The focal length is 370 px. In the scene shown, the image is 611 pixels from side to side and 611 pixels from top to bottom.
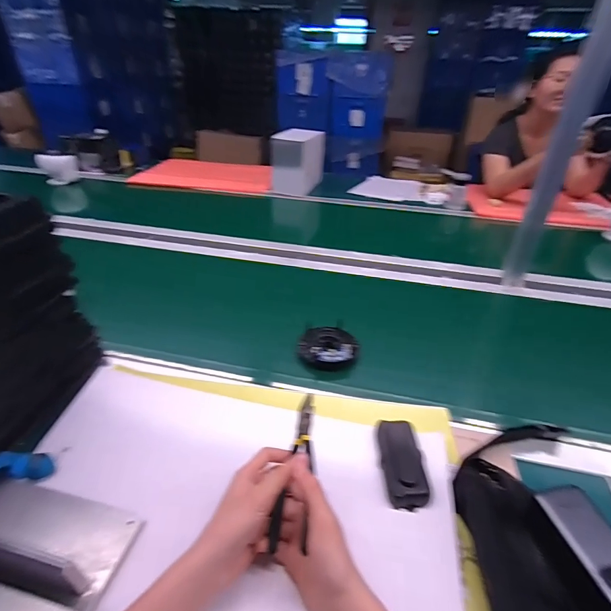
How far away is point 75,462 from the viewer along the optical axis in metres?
0.452

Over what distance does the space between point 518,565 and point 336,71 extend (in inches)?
111.33

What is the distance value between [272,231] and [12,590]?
1206 mm

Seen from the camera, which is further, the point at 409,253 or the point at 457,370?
the point at 409,253

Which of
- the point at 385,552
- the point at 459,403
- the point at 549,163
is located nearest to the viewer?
the point at 385,552

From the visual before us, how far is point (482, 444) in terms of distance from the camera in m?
0.470

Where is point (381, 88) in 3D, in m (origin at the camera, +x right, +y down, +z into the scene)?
(0.510, -1.467, 2.482)

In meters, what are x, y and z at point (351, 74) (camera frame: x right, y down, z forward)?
(0.310, -1.565, 2.487)

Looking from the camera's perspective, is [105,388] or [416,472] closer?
[416,472]

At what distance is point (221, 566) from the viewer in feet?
1.052

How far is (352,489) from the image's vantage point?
434mm

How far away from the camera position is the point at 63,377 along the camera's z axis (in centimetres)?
52.9

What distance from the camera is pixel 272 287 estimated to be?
0.963 meters

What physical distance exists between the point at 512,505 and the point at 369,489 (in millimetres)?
152

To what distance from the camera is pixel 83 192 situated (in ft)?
4.853

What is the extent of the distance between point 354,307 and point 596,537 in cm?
68.2

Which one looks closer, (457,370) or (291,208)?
(457,370)

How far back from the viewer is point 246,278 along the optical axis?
938mm

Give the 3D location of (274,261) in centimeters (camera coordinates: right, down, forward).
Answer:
(-7.9, -11.2, 94.1)

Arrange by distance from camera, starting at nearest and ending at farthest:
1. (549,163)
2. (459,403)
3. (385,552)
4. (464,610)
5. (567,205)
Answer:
1. (464,610)
2. (385,552)
3. (549,163)
4. (459,403)
5. (567,205)

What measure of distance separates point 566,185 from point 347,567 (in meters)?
1.664

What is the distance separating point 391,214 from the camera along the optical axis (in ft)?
4.661

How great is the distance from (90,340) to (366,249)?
1.139 metres
